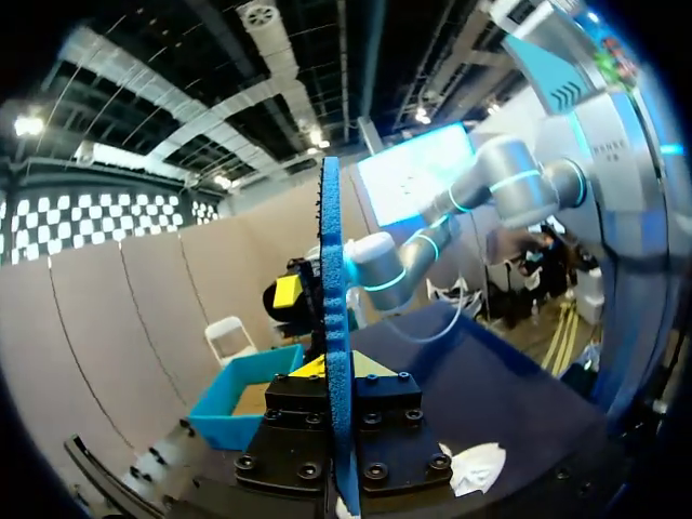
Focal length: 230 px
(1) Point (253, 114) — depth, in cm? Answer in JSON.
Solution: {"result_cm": 407}
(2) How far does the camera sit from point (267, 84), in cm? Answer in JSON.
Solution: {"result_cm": 295}
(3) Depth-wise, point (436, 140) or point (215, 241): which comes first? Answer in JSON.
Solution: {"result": "point (436, 140)"}
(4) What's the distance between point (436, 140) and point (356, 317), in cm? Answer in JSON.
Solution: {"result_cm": 163}
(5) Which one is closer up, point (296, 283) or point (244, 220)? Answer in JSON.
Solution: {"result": "point (296, 283)"}
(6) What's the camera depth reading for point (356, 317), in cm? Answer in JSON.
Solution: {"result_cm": 189}
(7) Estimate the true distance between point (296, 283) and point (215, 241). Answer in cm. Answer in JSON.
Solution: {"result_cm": 257}
